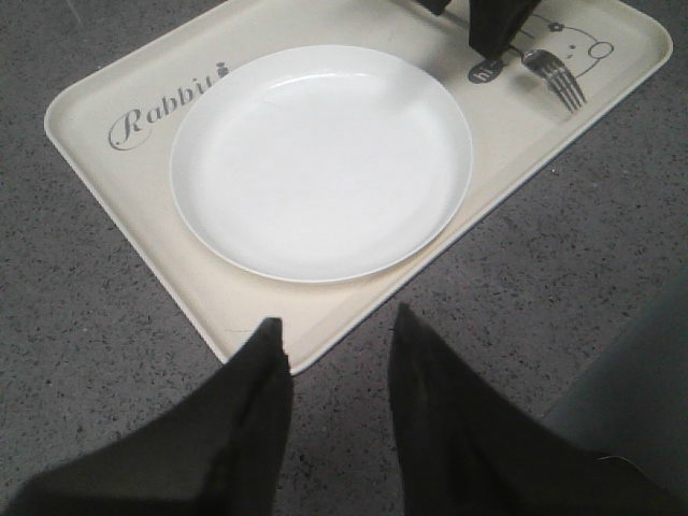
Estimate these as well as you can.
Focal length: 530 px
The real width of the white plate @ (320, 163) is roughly 18 centimetres.
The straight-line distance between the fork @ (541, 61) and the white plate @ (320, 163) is 16 centimetres.
